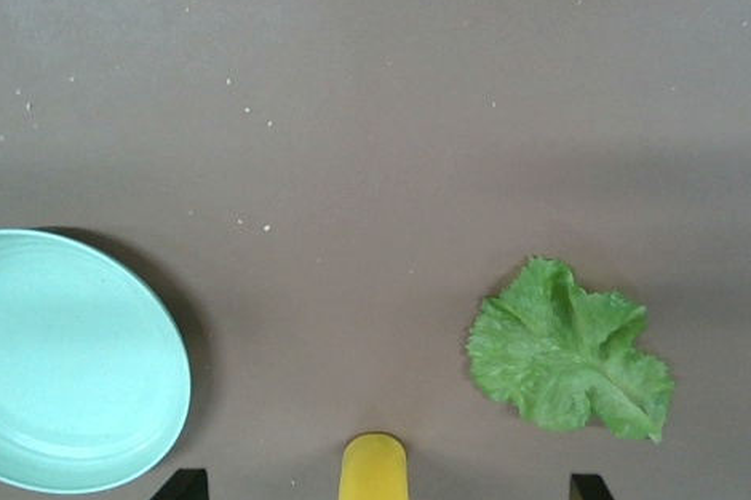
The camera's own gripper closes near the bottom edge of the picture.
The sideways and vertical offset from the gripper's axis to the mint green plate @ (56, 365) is 10.1 inches left and 1.8 inches down.
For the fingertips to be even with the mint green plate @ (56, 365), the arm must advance 10.7 inches.
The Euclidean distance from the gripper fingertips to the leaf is 11.0 inches.
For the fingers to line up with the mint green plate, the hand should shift 10.1 inches left.
